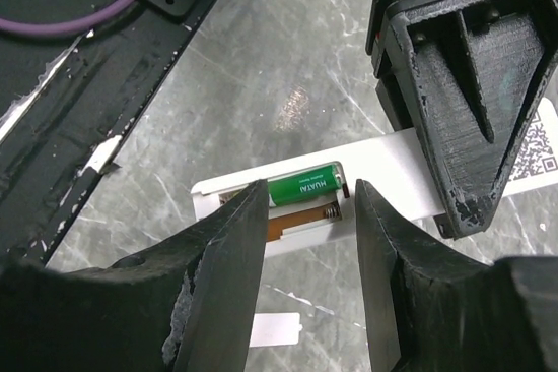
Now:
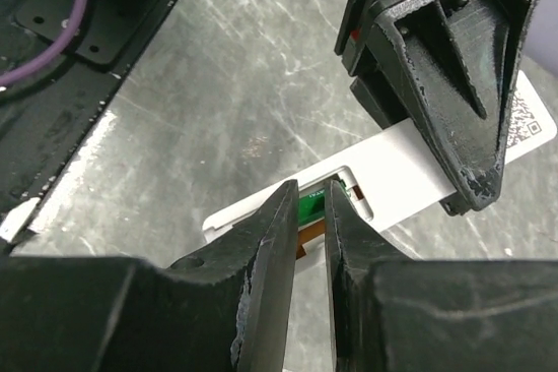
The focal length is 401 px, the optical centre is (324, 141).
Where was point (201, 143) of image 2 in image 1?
[261, 97]
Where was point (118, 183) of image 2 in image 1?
[186, 128]
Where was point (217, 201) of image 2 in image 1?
[272, 153]
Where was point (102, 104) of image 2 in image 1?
[175, 54]
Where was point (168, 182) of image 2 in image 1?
[230, 131]
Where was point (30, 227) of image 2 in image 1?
[115, 160]
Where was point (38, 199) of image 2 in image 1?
[120, 137]
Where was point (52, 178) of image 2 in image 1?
[132, 119]
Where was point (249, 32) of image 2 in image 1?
out of view
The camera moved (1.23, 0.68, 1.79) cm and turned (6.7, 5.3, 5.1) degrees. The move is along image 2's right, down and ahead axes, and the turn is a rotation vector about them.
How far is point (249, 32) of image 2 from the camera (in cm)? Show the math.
Same point in image 1: out of view, so can't triangulate
Depth by eye ≈ 38.6 cm
